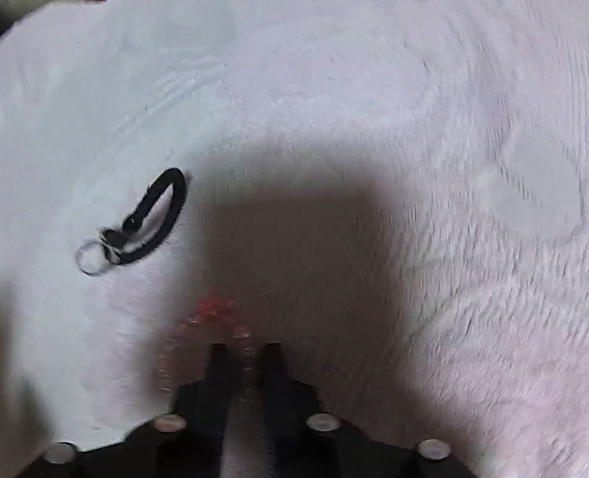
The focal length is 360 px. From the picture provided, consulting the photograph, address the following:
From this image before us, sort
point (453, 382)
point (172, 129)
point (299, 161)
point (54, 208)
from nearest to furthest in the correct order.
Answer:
point (453, 382), point (299, 161), point (172, 129), point (54, 208)

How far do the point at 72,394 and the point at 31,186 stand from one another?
19.7cm

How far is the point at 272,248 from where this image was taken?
0.145 metres

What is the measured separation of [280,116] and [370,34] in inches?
2.87

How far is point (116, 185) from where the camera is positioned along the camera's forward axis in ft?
0.637

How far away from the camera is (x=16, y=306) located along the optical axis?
0.202 m

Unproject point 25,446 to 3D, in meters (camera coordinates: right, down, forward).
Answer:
(-0.170, 0.135, 0.154)

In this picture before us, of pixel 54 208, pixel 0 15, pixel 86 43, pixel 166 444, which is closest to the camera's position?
pixel 166 444

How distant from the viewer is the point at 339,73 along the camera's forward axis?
0.169m

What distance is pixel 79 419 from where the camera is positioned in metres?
0.145

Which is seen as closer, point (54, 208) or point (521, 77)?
point (521, 77)

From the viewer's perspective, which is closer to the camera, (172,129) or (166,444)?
(166,444)

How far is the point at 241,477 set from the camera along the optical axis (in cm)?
11.3

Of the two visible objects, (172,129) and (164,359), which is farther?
(172,129)

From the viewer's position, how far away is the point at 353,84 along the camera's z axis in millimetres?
164

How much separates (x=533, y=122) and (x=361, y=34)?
0.102 metres

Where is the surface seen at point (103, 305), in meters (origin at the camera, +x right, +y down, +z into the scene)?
(-0.098, 0.034, 0.164)

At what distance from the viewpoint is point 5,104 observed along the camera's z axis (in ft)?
1.298

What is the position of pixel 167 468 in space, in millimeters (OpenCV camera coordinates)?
(-27, 51, 64)

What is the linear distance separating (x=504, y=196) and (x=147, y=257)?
162 mm

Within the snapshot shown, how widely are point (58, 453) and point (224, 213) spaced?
120mm

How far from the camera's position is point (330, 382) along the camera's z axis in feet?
0.386

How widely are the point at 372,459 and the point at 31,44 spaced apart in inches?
24.99
